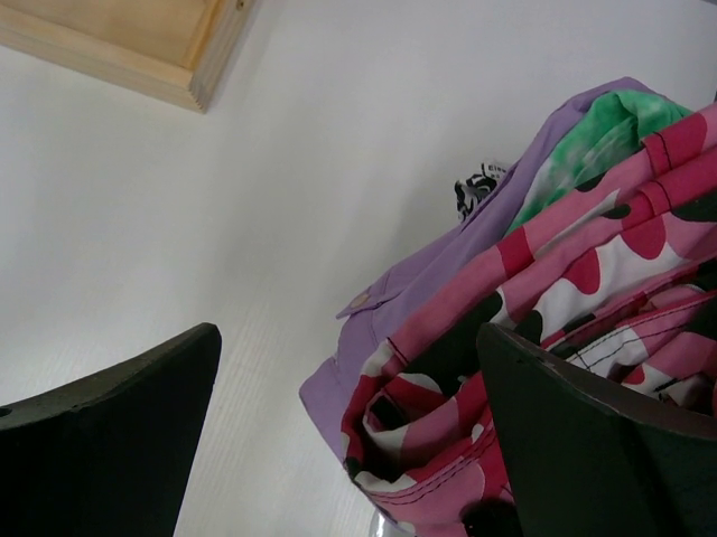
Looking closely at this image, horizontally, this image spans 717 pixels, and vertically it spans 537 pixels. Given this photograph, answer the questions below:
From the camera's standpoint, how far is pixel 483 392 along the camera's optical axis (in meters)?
0.19

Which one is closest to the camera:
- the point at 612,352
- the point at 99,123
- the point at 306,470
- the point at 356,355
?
the point at 612,352

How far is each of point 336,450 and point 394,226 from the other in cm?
21.8

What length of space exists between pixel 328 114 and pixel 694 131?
31.8 cm

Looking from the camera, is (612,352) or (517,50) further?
(517,50)

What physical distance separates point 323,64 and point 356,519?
439 millimetres

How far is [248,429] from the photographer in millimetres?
395

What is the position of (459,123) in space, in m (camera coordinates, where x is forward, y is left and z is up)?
(0.445, -0.103, 0.151)

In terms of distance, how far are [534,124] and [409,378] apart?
1.160 feet

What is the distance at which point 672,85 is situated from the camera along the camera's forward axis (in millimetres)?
462

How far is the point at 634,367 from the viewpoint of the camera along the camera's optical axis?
200 millimetres

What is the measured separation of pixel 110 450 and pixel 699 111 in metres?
0.26

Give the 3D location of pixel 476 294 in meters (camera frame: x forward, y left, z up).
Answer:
(0.217, -0.058, -0.011)

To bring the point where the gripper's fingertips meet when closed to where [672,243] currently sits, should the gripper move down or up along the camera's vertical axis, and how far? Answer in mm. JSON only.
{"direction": "up", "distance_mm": 34}

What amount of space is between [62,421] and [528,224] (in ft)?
0.65

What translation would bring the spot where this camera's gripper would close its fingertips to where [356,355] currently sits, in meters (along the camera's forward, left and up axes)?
(0.138, -0.003, -0.034)

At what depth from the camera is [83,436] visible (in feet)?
0.25

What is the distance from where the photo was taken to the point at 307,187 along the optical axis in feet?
1.41

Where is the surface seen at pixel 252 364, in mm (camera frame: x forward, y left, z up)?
(403, 97, -85)

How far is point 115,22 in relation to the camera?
1.435 ft

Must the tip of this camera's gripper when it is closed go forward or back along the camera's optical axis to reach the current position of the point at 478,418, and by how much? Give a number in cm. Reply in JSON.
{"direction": "forward", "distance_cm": 4.0}

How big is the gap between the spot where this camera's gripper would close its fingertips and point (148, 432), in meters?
0.07

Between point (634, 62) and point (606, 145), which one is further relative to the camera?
point (634, 62)

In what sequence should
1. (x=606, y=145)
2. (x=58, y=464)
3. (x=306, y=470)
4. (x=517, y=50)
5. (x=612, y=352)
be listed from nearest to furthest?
(x=58, y=464), (x=612, y=352), (x=606, y=145), (x=306, y=470), (x=517, y=50)

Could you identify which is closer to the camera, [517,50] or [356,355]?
[356,355]

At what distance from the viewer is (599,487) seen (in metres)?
0.08

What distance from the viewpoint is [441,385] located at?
205 mm
